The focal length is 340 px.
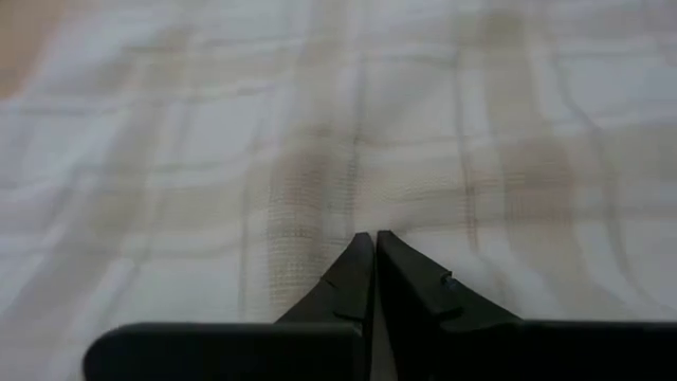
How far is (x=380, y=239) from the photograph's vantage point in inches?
3.96

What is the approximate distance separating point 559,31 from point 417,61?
6.1 cm

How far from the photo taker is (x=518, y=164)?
11.4 cm

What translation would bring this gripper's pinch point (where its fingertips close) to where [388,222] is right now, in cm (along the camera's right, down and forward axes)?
(0.5, -1.0, 0.4)

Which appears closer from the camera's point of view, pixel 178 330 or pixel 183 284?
pixel 178 330

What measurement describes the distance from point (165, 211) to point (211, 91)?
0.060 meters

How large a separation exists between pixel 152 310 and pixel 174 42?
0.443ft

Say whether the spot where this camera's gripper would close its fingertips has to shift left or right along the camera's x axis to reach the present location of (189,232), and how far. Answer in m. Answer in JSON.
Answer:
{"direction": "left", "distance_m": 0.065}

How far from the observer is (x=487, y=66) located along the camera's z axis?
13.9cm

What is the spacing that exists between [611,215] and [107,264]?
17.0 centimetres

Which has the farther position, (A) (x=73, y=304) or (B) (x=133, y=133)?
(B) (x=133, y=133)

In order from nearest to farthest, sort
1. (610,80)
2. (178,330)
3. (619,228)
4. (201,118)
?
(178,330) → (619,228) → (610,80) → (201,118)

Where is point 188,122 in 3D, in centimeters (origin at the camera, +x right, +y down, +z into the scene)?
(-6.7, -3.2, 15.0)

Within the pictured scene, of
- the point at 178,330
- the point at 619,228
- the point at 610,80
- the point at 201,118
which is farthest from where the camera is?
the point at 201,118

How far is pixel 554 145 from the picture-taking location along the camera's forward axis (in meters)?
0.115

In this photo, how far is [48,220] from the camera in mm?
131

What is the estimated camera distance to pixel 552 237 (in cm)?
10.6

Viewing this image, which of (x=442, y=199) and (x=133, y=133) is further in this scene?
(x=133, y=133)

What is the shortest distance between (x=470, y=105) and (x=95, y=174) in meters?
0.153

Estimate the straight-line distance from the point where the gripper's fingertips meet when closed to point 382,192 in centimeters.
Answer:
2.2

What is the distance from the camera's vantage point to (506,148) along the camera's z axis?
4.65 inches

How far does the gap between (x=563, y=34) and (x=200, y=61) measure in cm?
16.3

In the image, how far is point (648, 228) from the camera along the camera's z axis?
3.99 inches

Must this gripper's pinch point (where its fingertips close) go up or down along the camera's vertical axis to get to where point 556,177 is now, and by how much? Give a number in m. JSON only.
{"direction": "up", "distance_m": 0.025}

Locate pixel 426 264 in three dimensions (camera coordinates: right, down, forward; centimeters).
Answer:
(2.0, 1.6, 8.1)

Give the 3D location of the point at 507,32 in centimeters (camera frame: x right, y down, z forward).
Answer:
(7.1, -7.0, 14.5)

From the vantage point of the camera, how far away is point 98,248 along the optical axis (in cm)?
12.6
